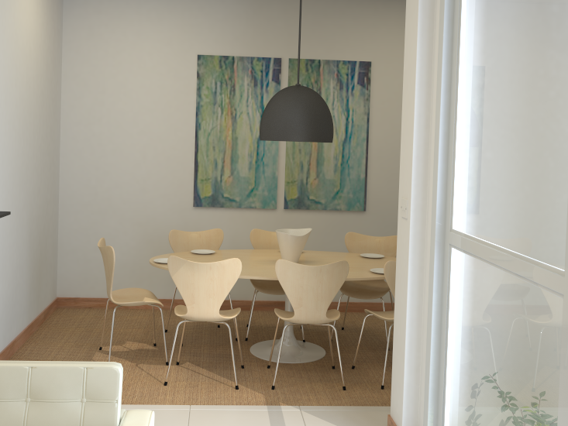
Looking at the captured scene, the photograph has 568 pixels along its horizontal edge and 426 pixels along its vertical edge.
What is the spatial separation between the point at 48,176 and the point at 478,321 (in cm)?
434

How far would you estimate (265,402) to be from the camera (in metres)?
4.58

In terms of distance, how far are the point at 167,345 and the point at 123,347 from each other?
36cm

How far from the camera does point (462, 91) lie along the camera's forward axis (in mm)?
3467

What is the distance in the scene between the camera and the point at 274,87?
6737mm

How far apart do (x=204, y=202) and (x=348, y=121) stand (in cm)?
164

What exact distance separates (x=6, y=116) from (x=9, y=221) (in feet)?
2.60

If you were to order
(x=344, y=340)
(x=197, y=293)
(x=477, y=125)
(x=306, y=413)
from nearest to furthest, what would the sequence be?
(x=477, y=125)
(x=306, y=413)
(x=197, y=293)
(x=344, y=340)

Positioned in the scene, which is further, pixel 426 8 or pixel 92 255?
pixel 92 255

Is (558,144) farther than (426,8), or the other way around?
(426,8)

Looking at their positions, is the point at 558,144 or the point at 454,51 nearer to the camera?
the point at 558,144

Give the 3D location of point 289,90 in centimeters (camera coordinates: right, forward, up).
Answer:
(4, 533, 96)

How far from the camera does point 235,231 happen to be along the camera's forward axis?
687 cm

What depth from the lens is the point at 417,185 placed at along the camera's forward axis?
379 cm

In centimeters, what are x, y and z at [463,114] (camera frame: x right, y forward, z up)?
(90, 345, 50)

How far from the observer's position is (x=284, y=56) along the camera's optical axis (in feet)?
22.1

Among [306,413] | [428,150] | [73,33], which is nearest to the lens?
[428,150]

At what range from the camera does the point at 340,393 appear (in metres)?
4.80

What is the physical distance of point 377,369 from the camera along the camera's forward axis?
5.34 m

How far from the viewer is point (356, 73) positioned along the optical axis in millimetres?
6801

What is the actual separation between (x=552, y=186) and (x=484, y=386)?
3.53 ft

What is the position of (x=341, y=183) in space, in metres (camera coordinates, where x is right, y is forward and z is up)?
(0.57, 6.90, 0.29)

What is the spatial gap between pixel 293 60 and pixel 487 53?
148 inches
